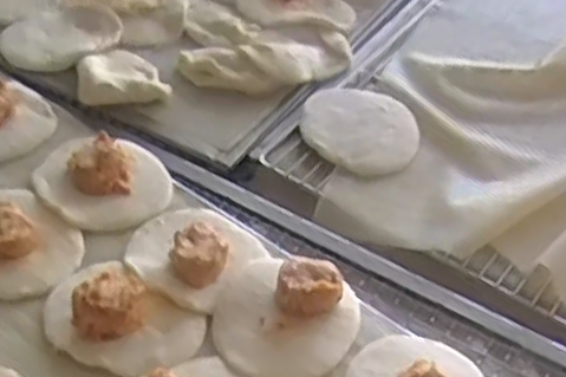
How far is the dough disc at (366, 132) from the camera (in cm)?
67.8
